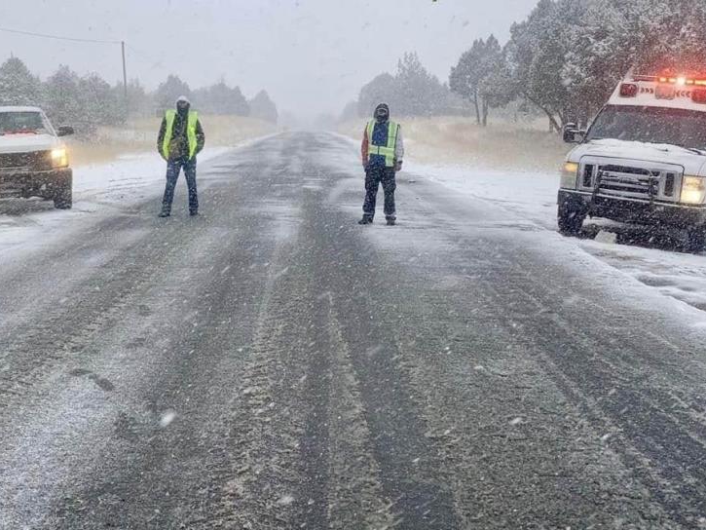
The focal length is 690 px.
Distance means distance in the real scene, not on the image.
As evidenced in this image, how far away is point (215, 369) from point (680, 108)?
862 centimetres

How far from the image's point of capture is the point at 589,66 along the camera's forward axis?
25.8 metres

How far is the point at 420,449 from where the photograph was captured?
10.6 feet

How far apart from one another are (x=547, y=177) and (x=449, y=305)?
15.6 meters

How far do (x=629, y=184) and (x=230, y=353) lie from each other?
264 inches

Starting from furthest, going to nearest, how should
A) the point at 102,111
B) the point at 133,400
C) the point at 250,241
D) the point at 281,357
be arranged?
the point at 102,111
the point at 250,241
the point at 281,357
the point at 133,400

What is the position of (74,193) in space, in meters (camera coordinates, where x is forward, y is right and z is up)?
(14.00, -5.82, 1.50)

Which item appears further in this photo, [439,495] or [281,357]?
[281,357]

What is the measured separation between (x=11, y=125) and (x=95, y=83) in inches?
1810

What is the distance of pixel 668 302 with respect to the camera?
6183mm

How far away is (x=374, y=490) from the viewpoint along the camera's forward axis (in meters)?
2.85

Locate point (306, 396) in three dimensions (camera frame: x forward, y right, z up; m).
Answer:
(3.77, -0.26, -0.72)

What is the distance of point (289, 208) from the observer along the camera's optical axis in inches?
455

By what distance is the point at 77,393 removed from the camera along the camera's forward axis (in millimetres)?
3746

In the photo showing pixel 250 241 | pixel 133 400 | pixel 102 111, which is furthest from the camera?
pixel 102 111

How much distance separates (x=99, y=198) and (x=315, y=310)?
9086 millimetres

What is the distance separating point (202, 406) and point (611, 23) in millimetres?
25251

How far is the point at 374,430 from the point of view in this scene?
3386mm

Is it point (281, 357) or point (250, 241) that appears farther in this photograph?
point (250, 241)

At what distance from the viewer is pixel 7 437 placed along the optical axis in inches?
126

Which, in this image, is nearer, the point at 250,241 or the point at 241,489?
the point at 241,489

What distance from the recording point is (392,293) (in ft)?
19.9

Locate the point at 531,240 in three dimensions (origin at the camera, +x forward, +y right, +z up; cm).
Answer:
(917, 233, 33)
